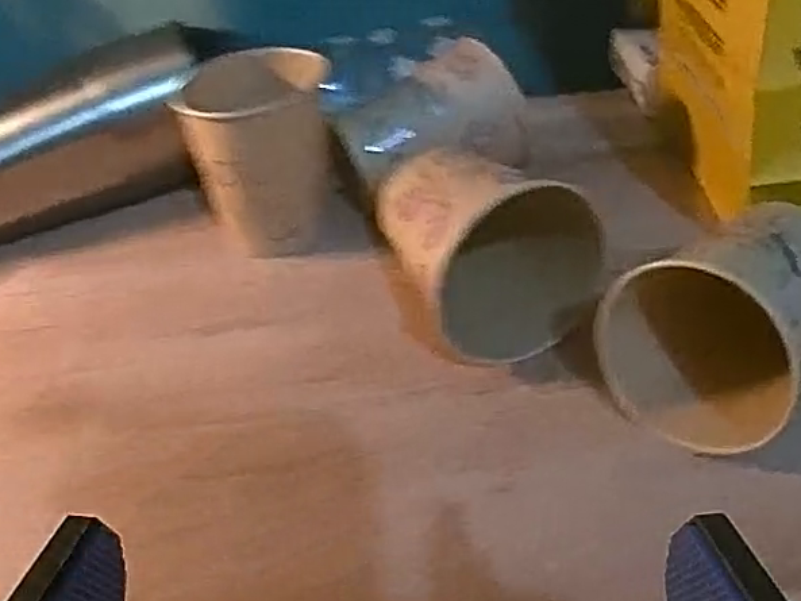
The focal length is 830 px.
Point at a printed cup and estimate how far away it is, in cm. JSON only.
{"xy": [497, 257], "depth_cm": 32.8}
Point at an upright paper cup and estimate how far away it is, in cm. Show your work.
Location: (260, 169)
Edges: (189, 155), (330, 151)
Span in the image = sqrt((330 - 189)^2 + (155 - 151)^2) = 141 px
True span: about 6.5 cm
Distance from the camera = focal length * true span / span in the image = 830 * 6.5 / 141 = 38.3 cm
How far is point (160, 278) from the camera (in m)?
0.388
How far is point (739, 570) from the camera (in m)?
0.098
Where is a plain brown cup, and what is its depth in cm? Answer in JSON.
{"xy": [717, 323], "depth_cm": 29.2}
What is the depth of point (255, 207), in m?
0.378
